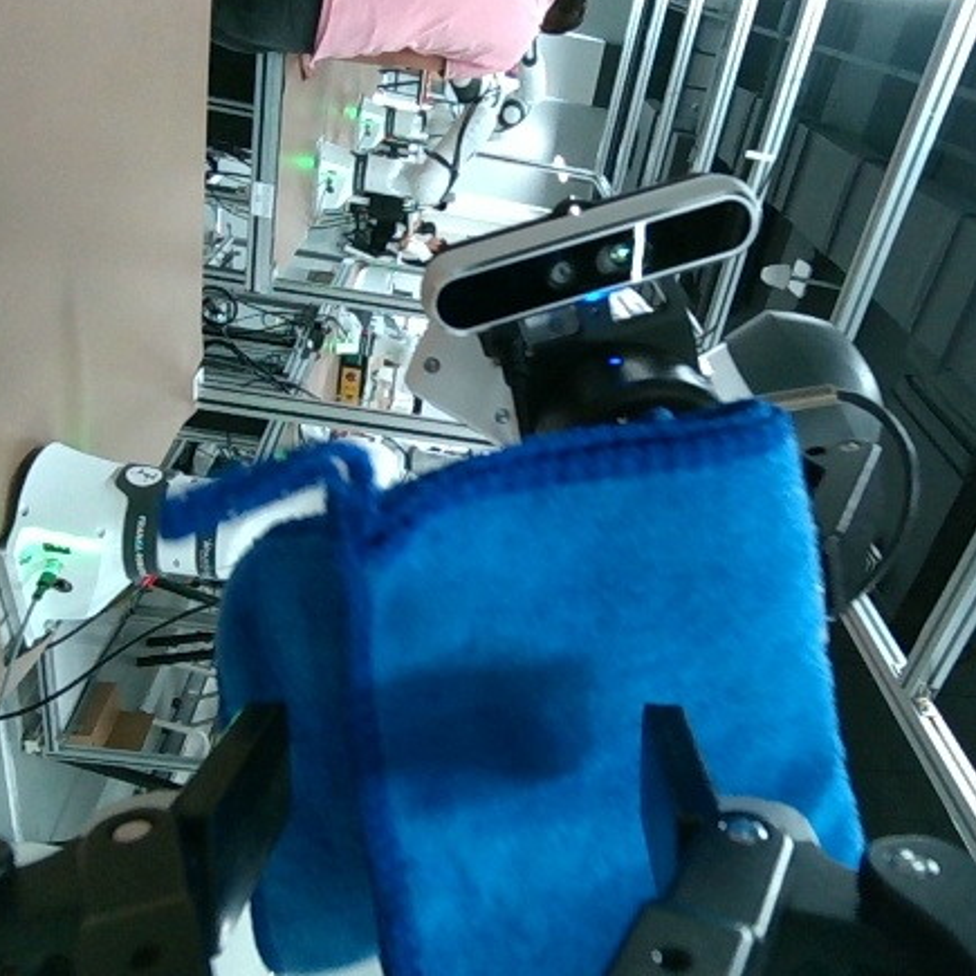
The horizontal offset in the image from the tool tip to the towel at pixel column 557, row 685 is 1.8cm right.
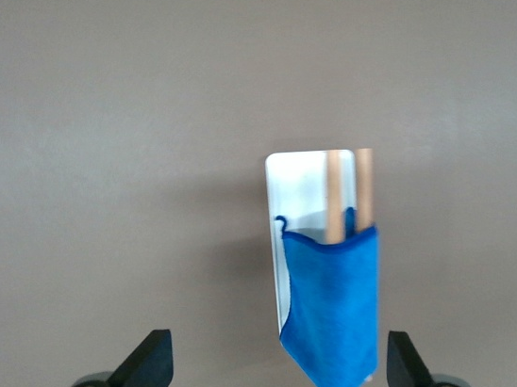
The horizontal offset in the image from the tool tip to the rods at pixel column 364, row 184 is 7.1cm right.
